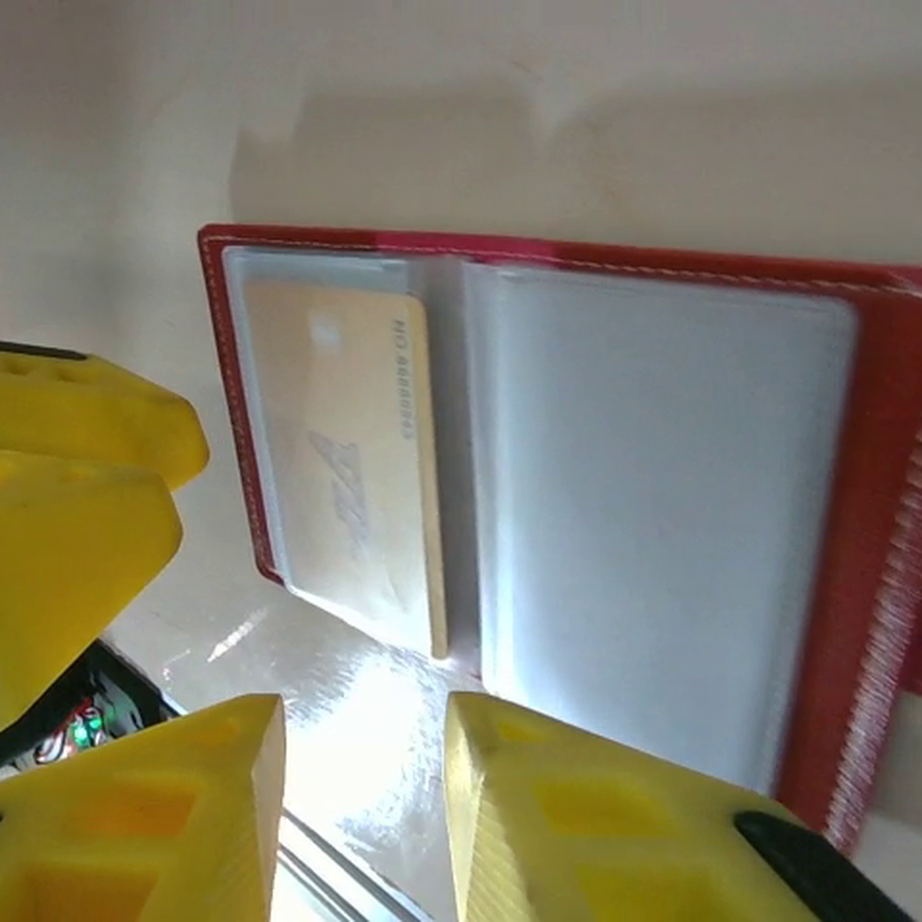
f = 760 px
Query: What's the offset between my fingertips and the gold card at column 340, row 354, per axis of my own frame? Report lengths in millimetres. No need to be exact.
Result: left: 5, up: 22, forward: 80
Query: I need to point straight at the red stitched wallet at column 809, row 471. How much left/right, how much up/down? Report lengths in millimetres. No need to be exact.
Result: right: 61, up: 25
Query: Is the gap between the fingertips and the red card holder at column 907, row 398 smaller than 100 mm? (yes/no)
Result: yes
Query: How far forward, along the gripper's axis, is the red stitched wallet at column 809, row 471 from the tips of the jaws? Report lengths in millimetres. No need to be exact. Number only.
Result: 23
